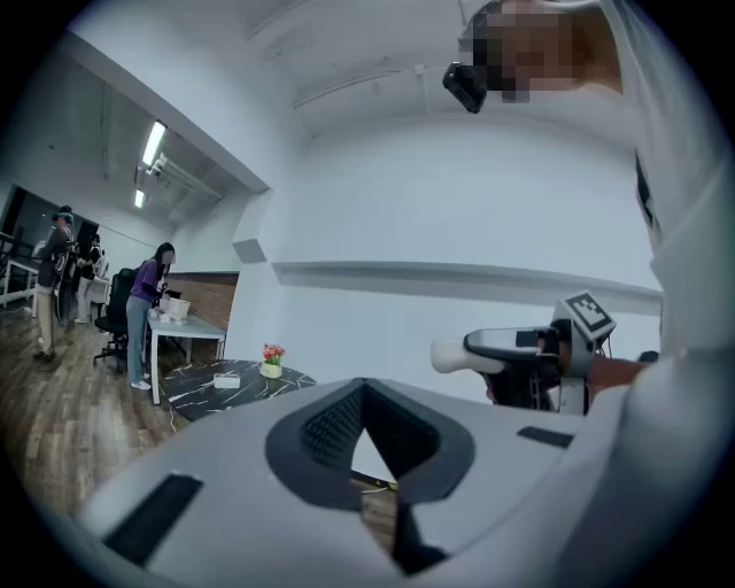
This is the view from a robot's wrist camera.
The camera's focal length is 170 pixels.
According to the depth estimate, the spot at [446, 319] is 0.931 m from the camera.
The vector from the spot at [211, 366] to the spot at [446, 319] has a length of 1.387 m.
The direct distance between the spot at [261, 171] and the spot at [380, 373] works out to 1.799 m.
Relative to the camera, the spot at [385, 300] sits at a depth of 1.078 m.
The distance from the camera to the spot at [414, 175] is 1.031 m.
